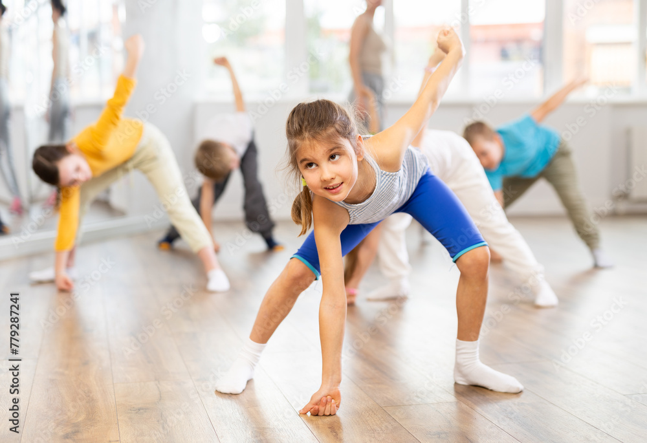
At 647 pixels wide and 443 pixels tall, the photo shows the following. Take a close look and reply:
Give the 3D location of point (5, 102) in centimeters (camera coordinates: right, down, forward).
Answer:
(-163, -61, 329)

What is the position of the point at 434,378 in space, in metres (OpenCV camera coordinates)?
(0.27, 0.38, 1.56)

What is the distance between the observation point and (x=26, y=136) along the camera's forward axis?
341cm

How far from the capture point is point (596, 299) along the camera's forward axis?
237 centimetres

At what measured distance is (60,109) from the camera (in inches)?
143

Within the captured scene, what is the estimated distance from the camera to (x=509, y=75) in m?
5.23

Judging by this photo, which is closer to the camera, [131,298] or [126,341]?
[126,341]

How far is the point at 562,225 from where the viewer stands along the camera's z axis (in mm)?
4445

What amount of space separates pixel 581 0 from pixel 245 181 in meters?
3.33

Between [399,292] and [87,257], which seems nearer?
[399,292]

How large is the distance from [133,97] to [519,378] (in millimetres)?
3568

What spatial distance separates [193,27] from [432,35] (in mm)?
1866

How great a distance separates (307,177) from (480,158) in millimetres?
1619

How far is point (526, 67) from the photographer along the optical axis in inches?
206

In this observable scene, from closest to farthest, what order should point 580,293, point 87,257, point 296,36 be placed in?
point 580,293
point 87,257
point 296,36

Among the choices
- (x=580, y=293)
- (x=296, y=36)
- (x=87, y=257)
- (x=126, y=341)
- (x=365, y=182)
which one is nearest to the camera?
(x=365, y=182)

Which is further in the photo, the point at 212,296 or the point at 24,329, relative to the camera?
the point at 212,296

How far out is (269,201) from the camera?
495 centimetres

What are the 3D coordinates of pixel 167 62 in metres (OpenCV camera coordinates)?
(-1.13, -1.16, 4.66)

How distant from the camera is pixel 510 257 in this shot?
2326 millimetres

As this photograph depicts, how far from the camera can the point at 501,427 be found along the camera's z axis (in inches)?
49.4

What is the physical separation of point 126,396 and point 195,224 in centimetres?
132

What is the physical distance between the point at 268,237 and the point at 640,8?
3.70 meters
